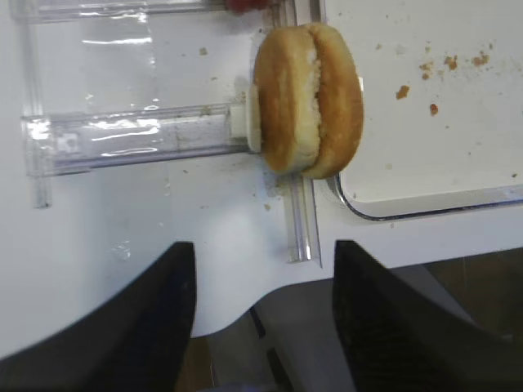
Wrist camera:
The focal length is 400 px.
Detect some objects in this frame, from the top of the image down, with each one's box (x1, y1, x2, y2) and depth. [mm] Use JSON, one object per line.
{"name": "white tray", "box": [325, 0, 523, 219], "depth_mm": 304}
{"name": "bread bun", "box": [254, 23, 364, 178], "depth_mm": 205}
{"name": "clear plastic tube", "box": [22, 105, 248, 176], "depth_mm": 268}
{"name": "clear plastic tube", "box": [289, 174, 321, 266], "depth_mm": 292}

